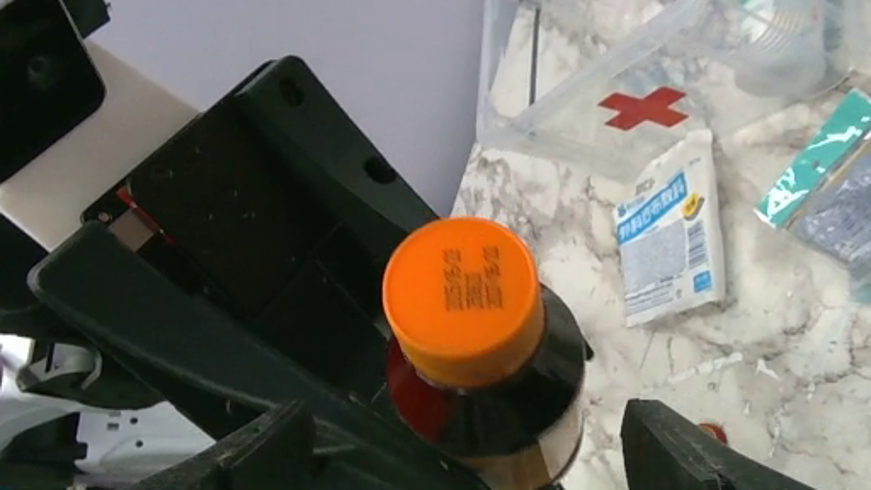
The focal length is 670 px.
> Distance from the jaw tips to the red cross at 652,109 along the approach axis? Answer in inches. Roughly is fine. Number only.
11
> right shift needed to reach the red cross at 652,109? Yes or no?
Yes.
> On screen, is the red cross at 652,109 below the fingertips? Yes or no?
No.
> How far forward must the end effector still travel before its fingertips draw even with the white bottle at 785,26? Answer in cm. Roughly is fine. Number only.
25
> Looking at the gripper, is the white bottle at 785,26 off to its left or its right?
right
